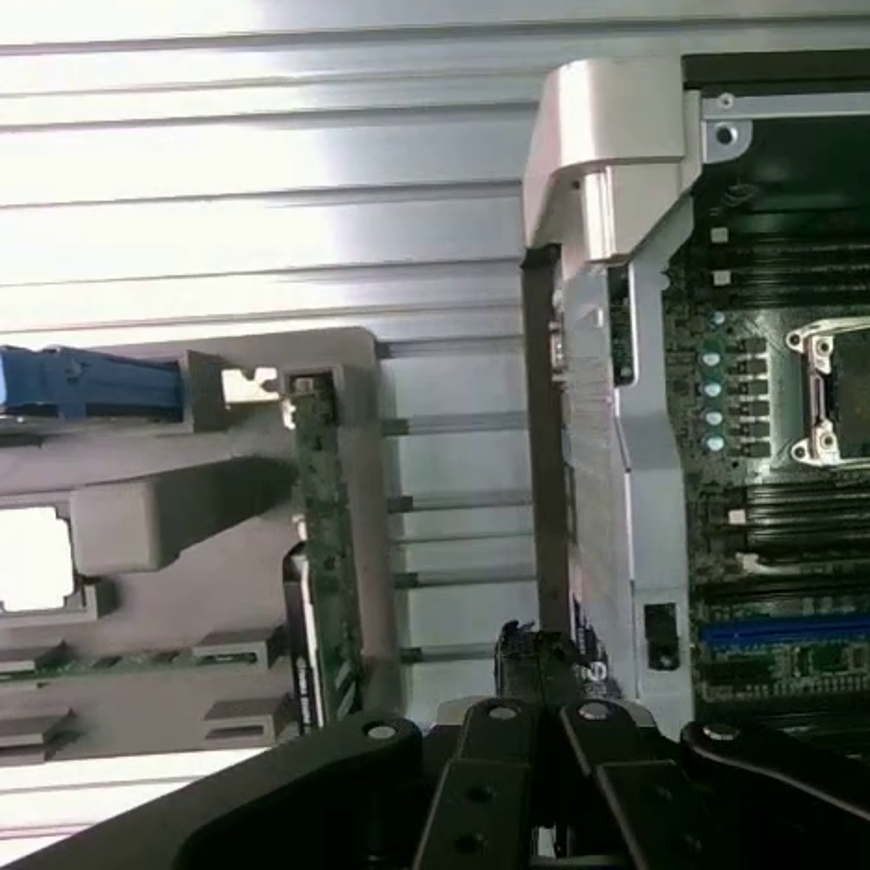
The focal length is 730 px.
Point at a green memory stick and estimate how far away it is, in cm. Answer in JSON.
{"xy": [114, 664], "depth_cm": 35.7}
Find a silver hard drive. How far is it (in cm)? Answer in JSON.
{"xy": [84, 382], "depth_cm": 25.2}
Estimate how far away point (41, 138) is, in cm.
37.2
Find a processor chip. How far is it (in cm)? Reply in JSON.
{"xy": [28, 556], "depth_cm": 35.4}
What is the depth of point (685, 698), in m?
0.216
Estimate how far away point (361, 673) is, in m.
0.352
